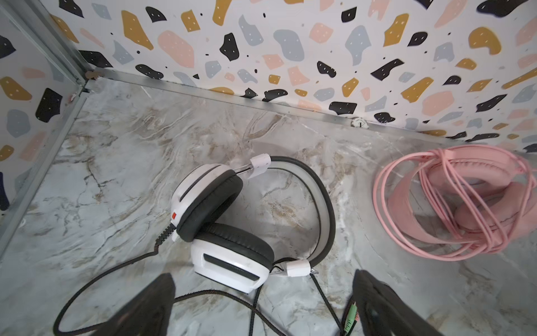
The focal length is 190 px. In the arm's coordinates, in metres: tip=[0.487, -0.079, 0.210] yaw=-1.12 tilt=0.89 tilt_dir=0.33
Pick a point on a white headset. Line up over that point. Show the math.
White headset: at (232, 256)
Going straight down, the gripper lands at: (247, 275)
Gap right in the image ≈ -0.016 m
Gap up in the image ≈ 0.017 m
Image right, in the arm's axes = (cos(yaw), sin(yaw)) = (cos(-1.12), sin(-1.12)) = (0.436, -0.900)
Image up, in the arm's axes = (-sin(yaw), cos(yaw)) = (0.900, 0.436)
Move = gap right · image right + gap up · image up = -0.016 · (0.436, -0.900) + 0.017 · (0.900, 0.436) = (0.008, 0.022) m
Target = tip + move = (0.487, -0.079) + (0.008, 0.022) = (0.495, -0.057) m
Length of the move = √(0.008² + 0.022²) = 0.023 m
Already lined up (within 0.02 m)? 0.023 ≥ 0.02, so no
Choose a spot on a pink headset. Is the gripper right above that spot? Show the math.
Pink headset: at (487, 229)
Going straight down, the gripper lands at: (247, 275)
Gap right in the image ≈ 0.359 m
Gap up in the image ≈ 0.052 m
Image right, in the arm's axes = (cos(yaw), sin(yaw)) = (cos(-1.12), sin(-1.12)) = (0.436, -0.900)
Image up, in the arm's axes = (-sin(yaw), cos(yaw)) = (0.900, 0.436)
Move = gap right · image right + gap up · image up = 0.359 · (0.436, -0.900) + 0.052 · (0.900, 0.436) = (0.203, -0.300) m
Target = tip + move = (0.487, -0.079) + (0.203, -0.300) = (0.690, -0.379) m
Length of the move = √(0.203² + (-0.300)²) = 0.362 m
Lined up (within 0.02 m)? 0.362 ≥ 0.02, so no
